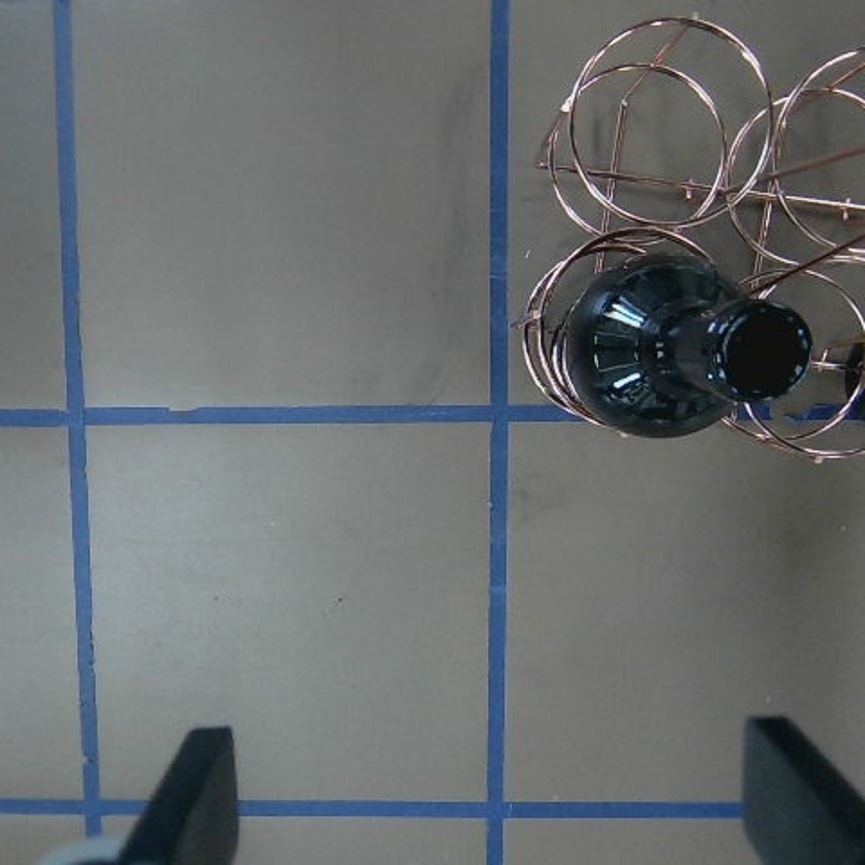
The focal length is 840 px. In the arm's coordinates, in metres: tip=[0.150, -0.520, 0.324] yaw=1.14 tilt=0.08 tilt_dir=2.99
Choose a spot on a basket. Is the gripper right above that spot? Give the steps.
Basket: pixel (691, 107)
Spot straight below the gripper: (457, 511)
Offset right in the picture ≈ 0.135 m
Offset up in the picture ≈ 0.224 m
Picture right, in the arm's axes = (cos(yaw), sin(yaw)) = (cos(1.14), sin(1.14)) = (0.418, 0.909)
Picture up, in the arm's axes = (-sin(yaw), cos(yaw)) = (-0.909, 0.418)
Move = offset right · picture right + offset up · picture up = 0.135 · (0.418, 0.909) + 0.224 · (-0.909, 0.418) = (-0.147, 0.216) m
New position = tip + move = (0.150, -0.520) + (-0.147, 0.216) = (0.003, -0.304) m
Distance to move = √((-0.147)² + 0.216²) = 0.261 m
Lined up (within 0.02 m)? 0.261 ≥ 0.02, so no
